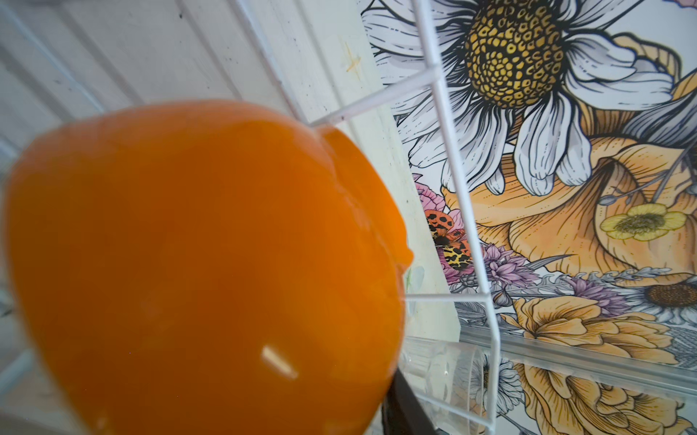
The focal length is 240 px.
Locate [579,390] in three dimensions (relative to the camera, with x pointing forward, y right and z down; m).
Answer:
(0.481, 0.474, 0.297)

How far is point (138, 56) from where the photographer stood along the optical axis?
0.351 feet

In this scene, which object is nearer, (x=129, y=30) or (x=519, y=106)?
(x=129, y=30)

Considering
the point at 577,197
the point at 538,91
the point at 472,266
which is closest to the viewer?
the point at 538,91

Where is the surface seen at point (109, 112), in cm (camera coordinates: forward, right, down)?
(9.9, -9.4, -4.5)

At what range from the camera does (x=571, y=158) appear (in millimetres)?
282

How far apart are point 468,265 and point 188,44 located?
1.640ft

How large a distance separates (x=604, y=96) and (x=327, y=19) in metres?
0.273

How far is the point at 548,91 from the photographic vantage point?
0.251 meters

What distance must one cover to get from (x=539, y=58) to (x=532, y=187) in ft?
0.483

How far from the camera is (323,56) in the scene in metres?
0.207

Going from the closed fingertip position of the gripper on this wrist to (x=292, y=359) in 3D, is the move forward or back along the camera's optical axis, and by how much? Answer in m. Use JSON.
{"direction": "back", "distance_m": 0.025}

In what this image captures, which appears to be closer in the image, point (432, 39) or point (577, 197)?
point (432, 39)

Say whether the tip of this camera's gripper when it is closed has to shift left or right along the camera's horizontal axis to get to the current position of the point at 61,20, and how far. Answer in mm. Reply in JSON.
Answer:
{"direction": "left", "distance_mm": 101}

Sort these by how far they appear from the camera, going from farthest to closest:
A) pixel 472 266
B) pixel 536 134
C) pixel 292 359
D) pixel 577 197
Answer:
pixel 472 266 > pixel 577 197 > pixel 536 134 > pixel 292 359

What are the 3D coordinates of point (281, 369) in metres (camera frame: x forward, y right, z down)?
(0.068, -0.017, 0.036)

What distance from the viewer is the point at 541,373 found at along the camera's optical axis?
52.6cm

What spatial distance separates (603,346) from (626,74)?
487 millimetres

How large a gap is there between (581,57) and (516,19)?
68mm

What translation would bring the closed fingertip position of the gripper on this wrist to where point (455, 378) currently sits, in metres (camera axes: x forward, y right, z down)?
(0.131, 0.107, 0.078)

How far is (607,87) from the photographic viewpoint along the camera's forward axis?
232mm

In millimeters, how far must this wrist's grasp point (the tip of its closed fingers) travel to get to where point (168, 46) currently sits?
157

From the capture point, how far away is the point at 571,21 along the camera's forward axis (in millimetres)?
214

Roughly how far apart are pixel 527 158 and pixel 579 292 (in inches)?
10.44

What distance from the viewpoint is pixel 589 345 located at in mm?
480

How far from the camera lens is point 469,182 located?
35.5cm

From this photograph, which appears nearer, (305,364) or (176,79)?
(305,364)
